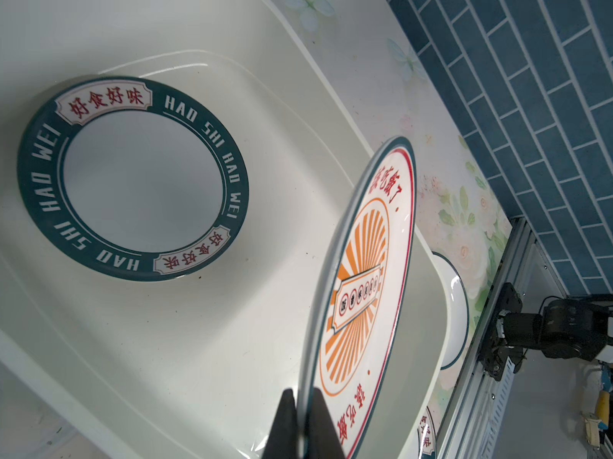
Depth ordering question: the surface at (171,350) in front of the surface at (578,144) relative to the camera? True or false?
true
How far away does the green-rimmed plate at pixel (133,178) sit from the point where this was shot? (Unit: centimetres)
The z-distance from the camera to the green-rimmed plate at pixel (133,178) is 24.0 centimeters.
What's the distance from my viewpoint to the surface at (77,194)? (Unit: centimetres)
Looking through the camera, the surface at (77,194) is about 21.5 centimeters away.
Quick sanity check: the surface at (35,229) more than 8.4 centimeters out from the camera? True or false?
true
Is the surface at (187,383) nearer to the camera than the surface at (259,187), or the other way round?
When the surface at (259,187) and the surface at (187,383) are compared by distance to the camera, the closer is the surface at (187,383).
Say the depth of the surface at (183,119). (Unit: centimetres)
Along the camera's viewing axis, the surface at (183,119) is 26.8 centimeters out.
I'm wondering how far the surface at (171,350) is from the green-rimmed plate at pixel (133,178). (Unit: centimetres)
Measured in 3D, the distance from the green-rimmed plate at pixel (133,178) to the surface at (171,350) is 15.5 centimeters.
